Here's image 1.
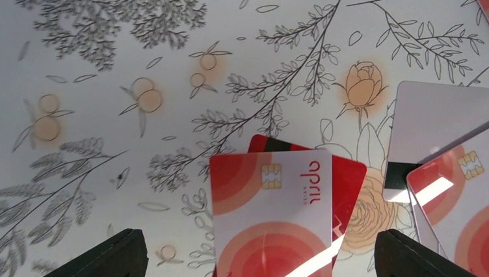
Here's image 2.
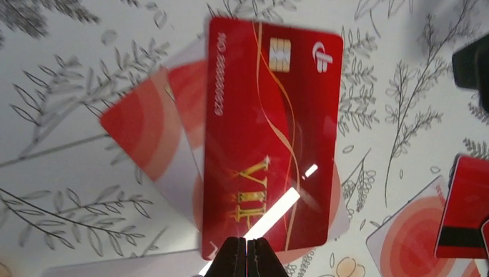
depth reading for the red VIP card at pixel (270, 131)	11.5 centimeters
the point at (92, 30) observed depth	9.2 centimeters
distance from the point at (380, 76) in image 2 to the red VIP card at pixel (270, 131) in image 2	5.7 centimeters
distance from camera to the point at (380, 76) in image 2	13.2 centimeters
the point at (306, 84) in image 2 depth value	11.8 centimeters
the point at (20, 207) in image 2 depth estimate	9.1 centimeters
